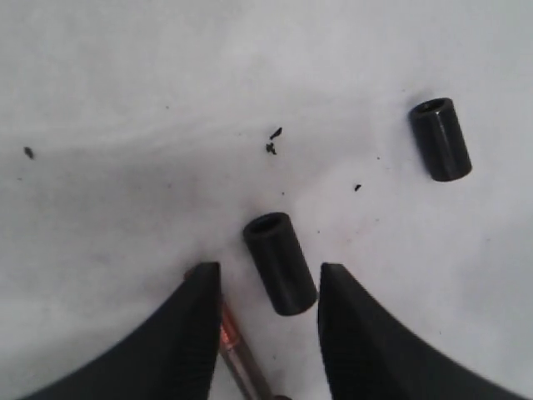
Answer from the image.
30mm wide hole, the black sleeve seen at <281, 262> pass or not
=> yes
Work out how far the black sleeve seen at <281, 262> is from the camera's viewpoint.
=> 139mm
